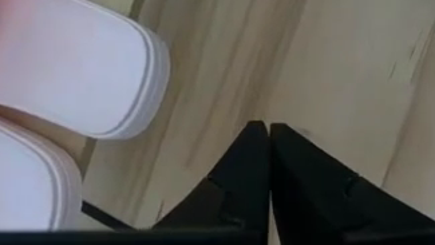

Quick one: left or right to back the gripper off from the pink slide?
Right.
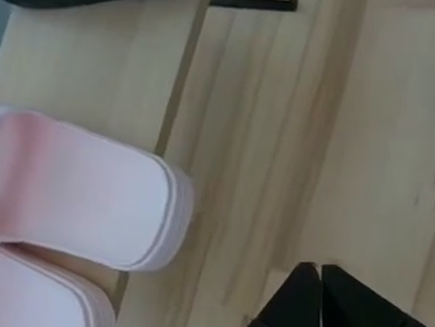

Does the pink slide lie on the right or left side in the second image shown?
Left.
